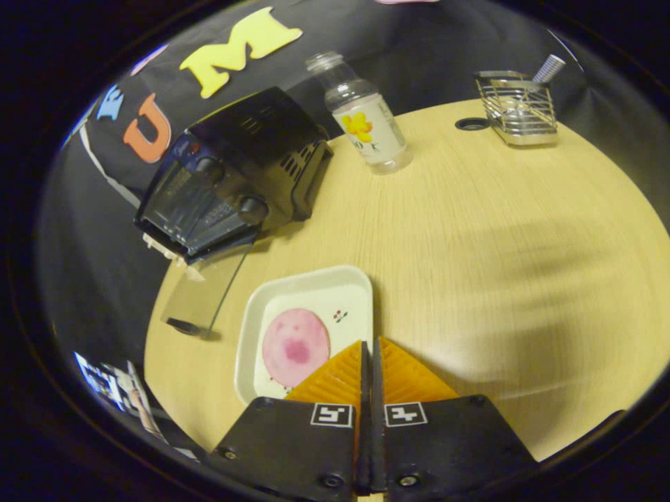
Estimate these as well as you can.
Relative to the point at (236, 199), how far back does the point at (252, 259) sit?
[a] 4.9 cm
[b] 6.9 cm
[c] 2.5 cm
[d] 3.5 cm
[b] 6.9 cm
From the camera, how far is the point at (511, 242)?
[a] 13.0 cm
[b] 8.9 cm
[a] 13.0 cm
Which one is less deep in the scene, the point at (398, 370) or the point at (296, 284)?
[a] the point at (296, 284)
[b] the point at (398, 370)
[b] the point at (398, 370)
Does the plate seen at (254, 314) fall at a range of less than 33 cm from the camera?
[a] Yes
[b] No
[a] Yes
